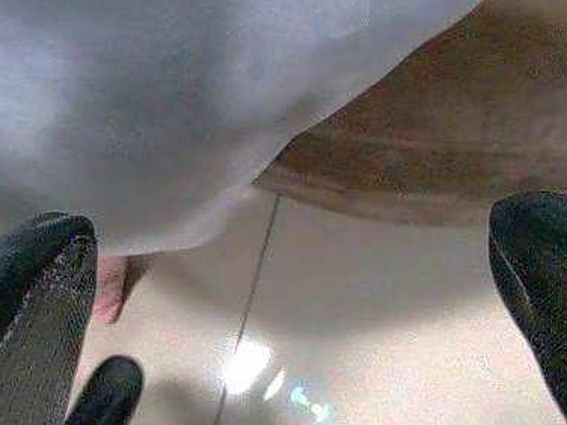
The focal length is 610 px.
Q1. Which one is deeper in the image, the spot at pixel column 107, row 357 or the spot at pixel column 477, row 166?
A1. the spot at pixel column 107, row 357

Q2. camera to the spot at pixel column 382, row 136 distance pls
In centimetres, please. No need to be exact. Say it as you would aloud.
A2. forty centimetres

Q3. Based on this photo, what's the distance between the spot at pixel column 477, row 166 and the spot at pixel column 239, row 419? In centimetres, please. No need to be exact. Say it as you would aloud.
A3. forty-four centimetres

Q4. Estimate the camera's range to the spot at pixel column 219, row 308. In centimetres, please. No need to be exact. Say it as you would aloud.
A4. seventy-five centimetres

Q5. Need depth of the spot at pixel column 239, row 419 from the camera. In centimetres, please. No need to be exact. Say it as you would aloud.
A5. seventy-one centimetres

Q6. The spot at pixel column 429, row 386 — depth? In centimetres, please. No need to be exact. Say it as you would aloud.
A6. seventy centimetres

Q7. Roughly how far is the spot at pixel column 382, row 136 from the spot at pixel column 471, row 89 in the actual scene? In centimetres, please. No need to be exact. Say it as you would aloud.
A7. six centimetres

